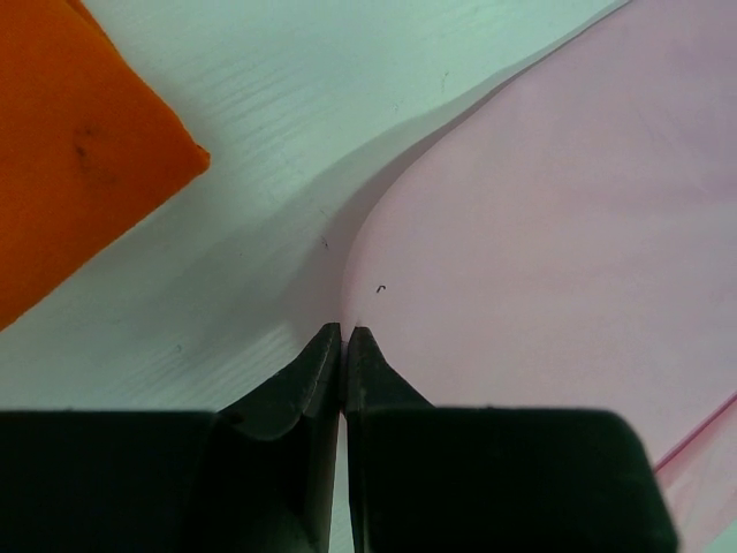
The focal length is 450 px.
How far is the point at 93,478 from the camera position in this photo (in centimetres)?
3.1

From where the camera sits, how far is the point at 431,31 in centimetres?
17.3

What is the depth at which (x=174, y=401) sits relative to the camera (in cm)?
17.5

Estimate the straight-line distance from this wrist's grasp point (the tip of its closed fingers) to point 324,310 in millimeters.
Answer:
39

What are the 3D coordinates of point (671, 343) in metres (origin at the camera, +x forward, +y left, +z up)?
(0.269, -0.186, -0.036)

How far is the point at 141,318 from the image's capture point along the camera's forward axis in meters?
0.163

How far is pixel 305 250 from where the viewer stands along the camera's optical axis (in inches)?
7.00

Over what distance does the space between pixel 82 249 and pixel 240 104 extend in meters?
0.071

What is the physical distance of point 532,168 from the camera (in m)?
0.204

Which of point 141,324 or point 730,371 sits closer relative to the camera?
point 141,324

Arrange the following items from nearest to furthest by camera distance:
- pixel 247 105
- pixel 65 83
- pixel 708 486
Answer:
pixel 65 83, pixel 247 105, pixel 708 486

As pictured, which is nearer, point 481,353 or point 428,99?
point 428,99

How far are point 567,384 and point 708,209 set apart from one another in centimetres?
12.7

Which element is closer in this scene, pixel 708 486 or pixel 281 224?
pixel 281 224

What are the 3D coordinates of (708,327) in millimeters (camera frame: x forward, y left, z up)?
(277, -215, -27)

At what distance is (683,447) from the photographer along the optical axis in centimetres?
29.9

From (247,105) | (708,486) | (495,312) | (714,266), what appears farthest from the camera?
(708,486)

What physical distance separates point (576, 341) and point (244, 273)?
178 millimetres

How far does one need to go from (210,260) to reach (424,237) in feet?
0.291

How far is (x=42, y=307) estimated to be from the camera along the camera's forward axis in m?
0.151

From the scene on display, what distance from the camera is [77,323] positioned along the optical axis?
156mm

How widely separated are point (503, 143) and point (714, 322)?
0.197 meters

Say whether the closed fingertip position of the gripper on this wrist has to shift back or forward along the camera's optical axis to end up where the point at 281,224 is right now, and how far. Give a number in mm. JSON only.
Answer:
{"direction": "forward", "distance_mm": 23}

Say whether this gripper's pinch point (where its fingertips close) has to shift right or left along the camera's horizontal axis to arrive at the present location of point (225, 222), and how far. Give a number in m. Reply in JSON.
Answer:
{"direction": "left", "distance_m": 0.045}

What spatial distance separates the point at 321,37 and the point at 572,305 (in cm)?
17.5

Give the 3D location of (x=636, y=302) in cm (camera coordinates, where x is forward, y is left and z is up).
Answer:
(24.9, -15.2, -1.0)

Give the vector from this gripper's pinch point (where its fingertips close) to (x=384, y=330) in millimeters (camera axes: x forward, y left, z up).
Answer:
(51, -15, -4)
